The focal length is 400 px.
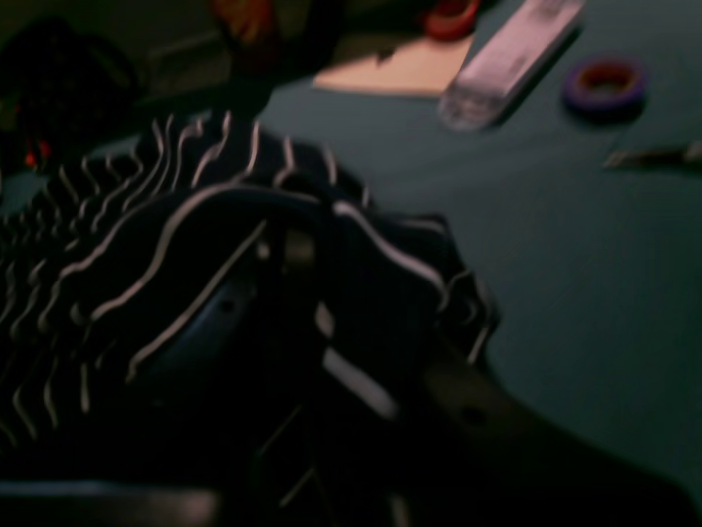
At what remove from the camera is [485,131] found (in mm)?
325

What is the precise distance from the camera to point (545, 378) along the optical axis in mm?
231

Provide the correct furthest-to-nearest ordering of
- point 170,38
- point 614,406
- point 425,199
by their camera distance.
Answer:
point 170,38, point 425,199, point 614,406

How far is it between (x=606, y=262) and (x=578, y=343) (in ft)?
0.186

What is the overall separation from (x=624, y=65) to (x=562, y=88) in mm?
43

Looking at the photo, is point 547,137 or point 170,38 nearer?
point 547,137

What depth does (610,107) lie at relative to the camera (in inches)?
11.89

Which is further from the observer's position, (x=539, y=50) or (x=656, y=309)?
(x=539, y=50)

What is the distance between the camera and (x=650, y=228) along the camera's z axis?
0.264 metres

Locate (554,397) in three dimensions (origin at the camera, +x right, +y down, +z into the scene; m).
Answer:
(0.108, 0.072, 0.226)

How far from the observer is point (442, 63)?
0.375 metres

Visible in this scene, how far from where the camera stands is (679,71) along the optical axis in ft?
1.049

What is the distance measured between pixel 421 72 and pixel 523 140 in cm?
12.1

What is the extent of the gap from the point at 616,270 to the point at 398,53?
0.274 meters

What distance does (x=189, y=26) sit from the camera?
46.2 centimetres

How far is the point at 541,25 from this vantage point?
0.349 meters

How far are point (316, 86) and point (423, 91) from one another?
0.104 meters

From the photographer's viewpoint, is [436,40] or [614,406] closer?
[614,406]

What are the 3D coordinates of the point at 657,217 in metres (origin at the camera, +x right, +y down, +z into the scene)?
(0.189, -0.028, 0.267)

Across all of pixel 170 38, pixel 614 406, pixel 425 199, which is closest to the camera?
pixel 614 406

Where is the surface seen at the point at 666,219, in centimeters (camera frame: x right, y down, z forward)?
(19.4, -2.7, 26.5)

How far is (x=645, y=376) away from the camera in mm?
225
